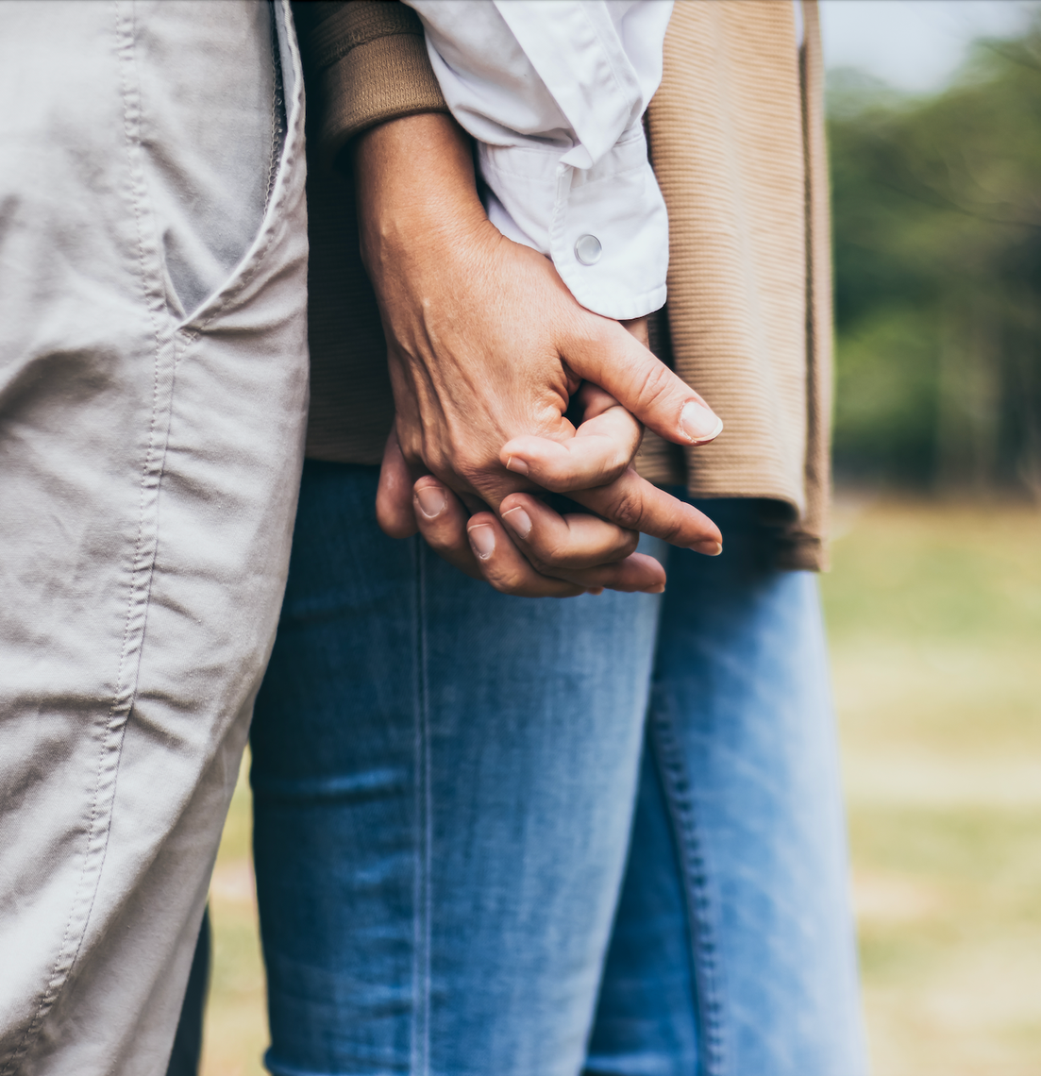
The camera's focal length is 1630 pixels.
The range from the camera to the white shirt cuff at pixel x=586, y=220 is 0.619 m.
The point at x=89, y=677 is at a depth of 0.556 m.
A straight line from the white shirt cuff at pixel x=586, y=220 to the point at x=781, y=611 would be 0.274 m long.
